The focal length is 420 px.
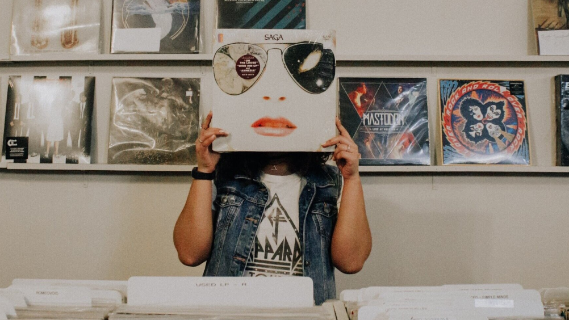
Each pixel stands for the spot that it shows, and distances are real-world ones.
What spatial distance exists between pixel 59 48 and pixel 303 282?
1.71 metres

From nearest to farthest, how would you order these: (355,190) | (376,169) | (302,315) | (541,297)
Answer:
(302,315) → (541,297) → (355,190) → (376,169)

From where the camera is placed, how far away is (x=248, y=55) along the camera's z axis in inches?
42.7

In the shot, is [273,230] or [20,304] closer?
[20,304]

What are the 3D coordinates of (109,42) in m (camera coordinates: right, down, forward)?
(-0.77, -0.52, 1.86)

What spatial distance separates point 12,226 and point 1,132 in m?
0.42

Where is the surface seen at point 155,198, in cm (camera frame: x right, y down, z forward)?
(-56, 17, 185)

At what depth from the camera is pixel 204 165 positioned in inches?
46.6

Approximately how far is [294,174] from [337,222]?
191 mm

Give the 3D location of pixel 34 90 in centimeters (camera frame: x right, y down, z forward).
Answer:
(-109, -30, 184)

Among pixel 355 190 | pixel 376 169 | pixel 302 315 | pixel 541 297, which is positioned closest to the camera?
pixel 302 315

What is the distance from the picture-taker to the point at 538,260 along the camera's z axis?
183 centimetres

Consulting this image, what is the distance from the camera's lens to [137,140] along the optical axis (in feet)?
5.94

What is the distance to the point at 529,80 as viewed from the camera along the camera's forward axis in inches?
73.3

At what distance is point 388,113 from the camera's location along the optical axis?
1821mm

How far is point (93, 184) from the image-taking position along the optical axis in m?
1.86

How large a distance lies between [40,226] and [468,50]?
2033 millimetres

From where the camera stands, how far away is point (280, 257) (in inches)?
47.4

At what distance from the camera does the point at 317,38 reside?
1102mm

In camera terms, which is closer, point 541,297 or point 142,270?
point 541,297

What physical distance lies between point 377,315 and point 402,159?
129 centimetres

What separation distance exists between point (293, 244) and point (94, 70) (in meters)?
1.26

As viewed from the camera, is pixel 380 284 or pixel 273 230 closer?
pixel 273 230
